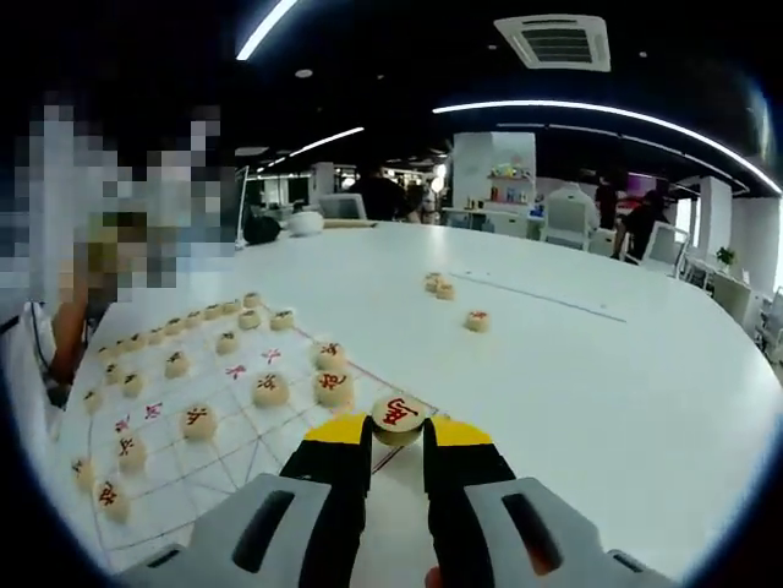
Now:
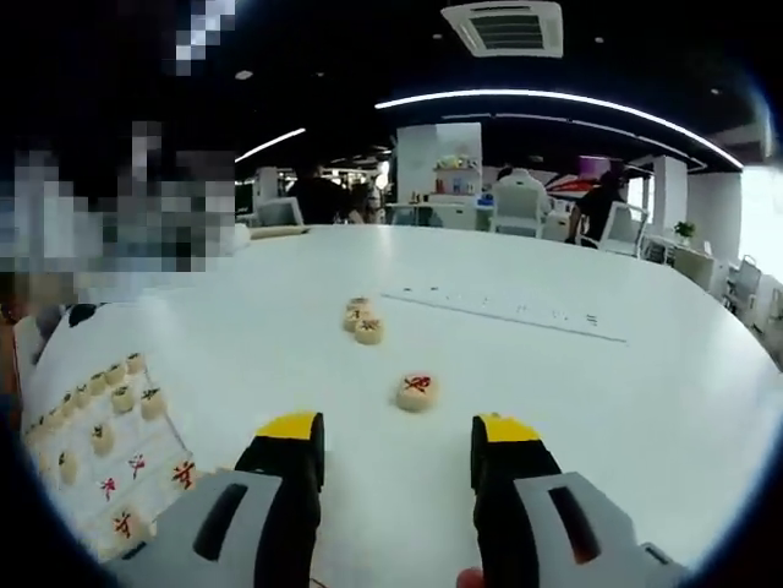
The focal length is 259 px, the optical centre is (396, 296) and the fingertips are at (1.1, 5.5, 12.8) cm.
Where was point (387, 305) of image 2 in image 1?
[453, 288]
